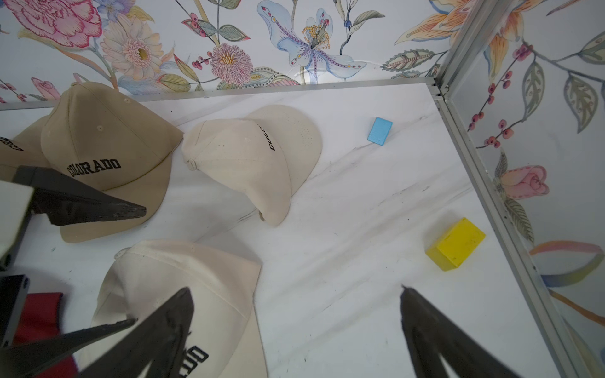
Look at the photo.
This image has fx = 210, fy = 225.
* **estimated depth of the yellow block located at x=461, y=239 (inches):** 10.3
* **range to the tan cap located at x=108, y=142 (inches):** 12.7
* **which farther the blue block located at x=381, y=128 or the cream baseball cap located at x=158, y=266:** blue block
* **the yellow block located at x=461, y=239 longest dimension (inches):** 2.6
